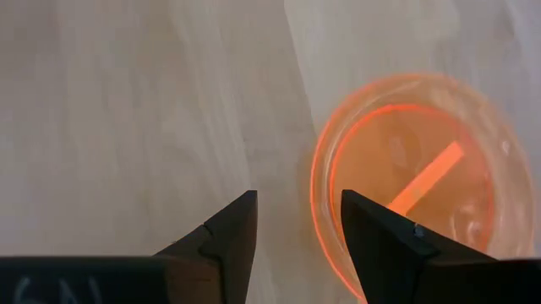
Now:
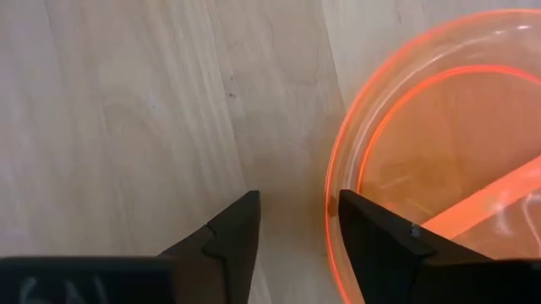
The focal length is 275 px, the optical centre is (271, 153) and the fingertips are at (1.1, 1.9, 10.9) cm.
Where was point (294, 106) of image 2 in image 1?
[284, 141]
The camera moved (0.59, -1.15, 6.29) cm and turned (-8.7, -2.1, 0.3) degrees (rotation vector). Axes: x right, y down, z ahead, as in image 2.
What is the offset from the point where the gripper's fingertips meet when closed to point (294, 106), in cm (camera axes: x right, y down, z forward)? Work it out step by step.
In image 1: (284, 141)
Lens distortion: small
With the camera's turn undone = (284, 141) rotated by (8.7, 2.1, -0.3) degrees = (294, 98)
Disparity in y = 98 - 106 = -8 px, too small to triangulate
Depth by eye ~ 10.7 cm
Right of the camera = (x - centre x) * depth / focal length = (294 - 271) * 10.7 / 275 = 0.9 cm
Down from the camera = (y - centre y) * depth / focal length = (106 - 153) * 10.7 / 275 = -1.8 cm
From the fingertips = (right, down, depth) - fingertips = (0.9, -1.8, 10.7) - (1.1, 1.9, 10.9) = (-0.2, -3.7, -0.2) cm
Is that point where the fingertips would close? no
